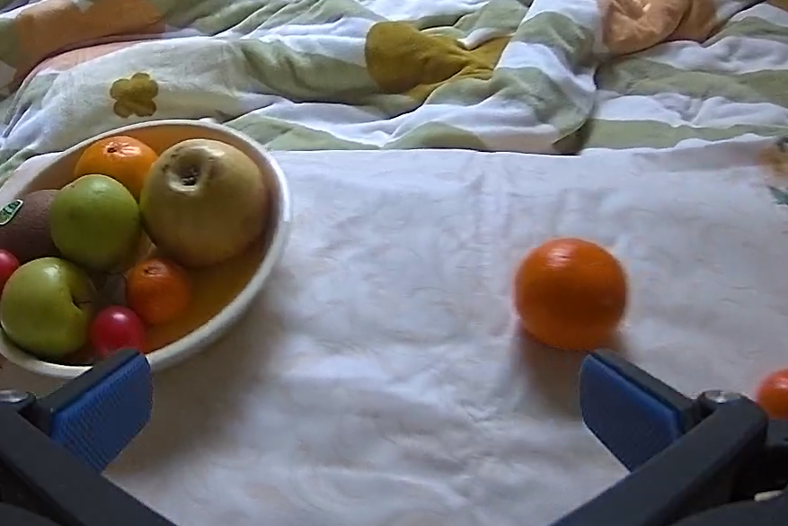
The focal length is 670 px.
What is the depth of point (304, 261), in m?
0.38
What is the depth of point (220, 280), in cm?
35.4
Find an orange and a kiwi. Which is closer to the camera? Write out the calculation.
Orange: pixel (569, 290), depth ≈ 29.8 cm
Kiwi: pixel (20, 230), depth ≈ 34.8 cm
Compare the depths: 29.8 < 34.8
Closer to the camera: orange
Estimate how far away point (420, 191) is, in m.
0.41
